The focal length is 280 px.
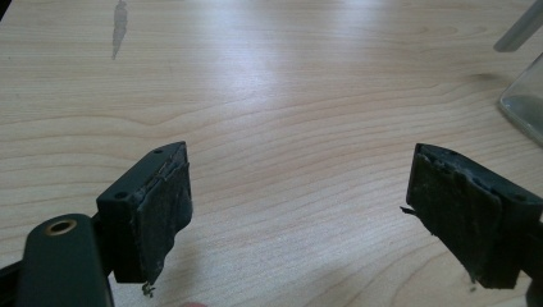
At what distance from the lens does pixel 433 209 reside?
3.34 inches

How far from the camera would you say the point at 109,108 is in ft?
0.51

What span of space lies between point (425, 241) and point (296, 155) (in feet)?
0.25

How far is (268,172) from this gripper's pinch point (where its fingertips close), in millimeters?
33

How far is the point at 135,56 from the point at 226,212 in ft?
0.44

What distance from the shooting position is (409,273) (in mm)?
121

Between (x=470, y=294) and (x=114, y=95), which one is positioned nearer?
(x=470, y=294)

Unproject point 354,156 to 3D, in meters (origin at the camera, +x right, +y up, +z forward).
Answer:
(0.047, -0.002, 0.160)

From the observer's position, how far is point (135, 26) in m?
0.21

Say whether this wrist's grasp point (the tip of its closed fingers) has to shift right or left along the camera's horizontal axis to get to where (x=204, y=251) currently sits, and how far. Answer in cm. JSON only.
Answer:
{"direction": "left", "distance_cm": 3.7}

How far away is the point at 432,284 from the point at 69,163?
172 millimetres

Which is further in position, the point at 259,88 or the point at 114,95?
the point at 259,88

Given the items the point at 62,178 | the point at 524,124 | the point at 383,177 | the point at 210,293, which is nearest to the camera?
the point at 210,293

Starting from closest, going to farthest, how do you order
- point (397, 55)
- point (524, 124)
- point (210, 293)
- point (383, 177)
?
1. point (210, 293)
2. point (383, 177)
3. point (524, 124)
4. point (397, 55)

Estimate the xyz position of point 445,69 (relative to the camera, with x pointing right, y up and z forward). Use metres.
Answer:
(0.156, 0.076, 0.248)

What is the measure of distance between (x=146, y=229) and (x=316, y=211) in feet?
0.28

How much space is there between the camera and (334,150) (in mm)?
161

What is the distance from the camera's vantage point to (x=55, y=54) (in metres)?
0.18

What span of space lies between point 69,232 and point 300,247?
86 millimetres

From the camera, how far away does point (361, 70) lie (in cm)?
22.3

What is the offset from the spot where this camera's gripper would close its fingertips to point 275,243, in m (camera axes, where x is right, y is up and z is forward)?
(-0.008, -0.031, 0.007)

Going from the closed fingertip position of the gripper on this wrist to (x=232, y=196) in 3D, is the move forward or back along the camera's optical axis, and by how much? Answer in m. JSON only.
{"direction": "forward", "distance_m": 0.018}

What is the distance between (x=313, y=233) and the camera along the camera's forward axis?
12.6cm

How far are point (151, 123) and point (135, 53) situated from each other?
7.2cm

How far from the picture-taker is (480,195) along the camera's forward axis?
0.221 feet

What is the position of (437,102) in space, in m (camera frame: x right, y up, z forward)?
(0.126, 0.039, 0.211)
